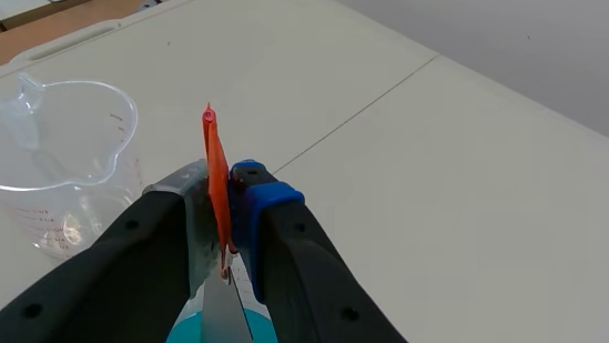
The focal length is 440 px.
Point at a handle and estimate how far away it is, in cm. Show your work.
Location: (107, 26)
Opposite edges: (13, 62), (119, 21)
Size in the image = √((119 - 13)² + (62 - 21)²) = 114 px
True size ≈ 12.0 cm
Depth = focal length × true size / size in the image = 440 × 12.0 / 114 = 46.3 cm
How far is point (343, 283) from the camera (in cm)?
7.3
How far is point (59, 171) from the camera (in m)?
0.303
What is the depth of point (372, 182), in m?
0.339
